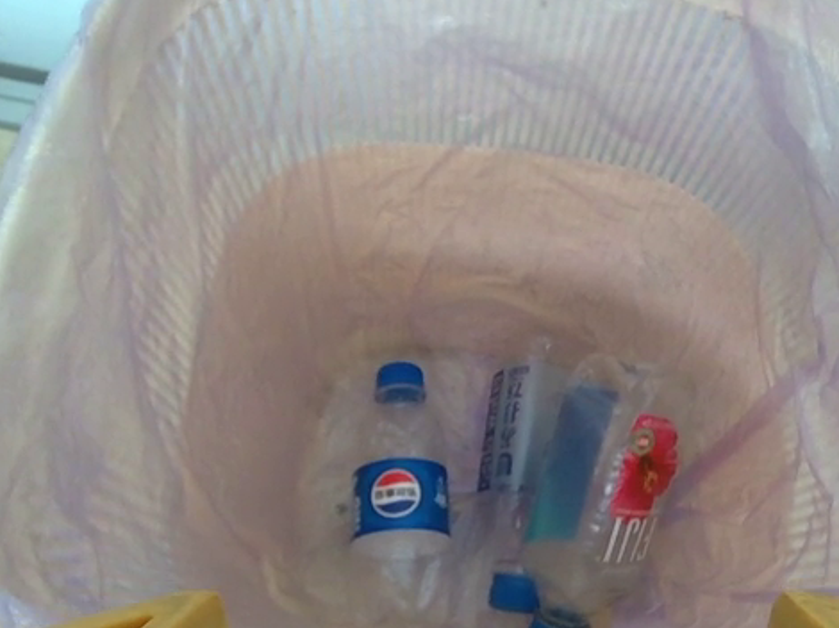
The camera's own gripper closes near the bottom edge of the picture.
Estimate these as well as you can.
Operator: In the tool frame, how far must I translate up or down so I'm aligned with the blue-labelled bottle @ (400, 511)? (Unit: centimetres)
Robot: 16.6 cm down
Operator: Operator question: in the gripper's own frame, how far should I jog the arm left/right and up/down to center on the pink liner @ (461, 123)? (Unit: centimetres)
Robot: 1.6 cm left, then 3.4 cm up
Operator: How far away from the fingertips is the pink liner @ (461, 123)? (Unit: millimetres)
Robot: 233 mm
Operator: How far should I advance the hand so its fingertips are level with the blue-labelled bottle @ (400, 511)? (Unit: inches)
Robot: 9.2 in
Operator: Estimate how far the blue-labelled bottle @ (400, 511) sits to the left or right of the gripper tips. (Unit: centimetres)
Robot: 5.3 cm left
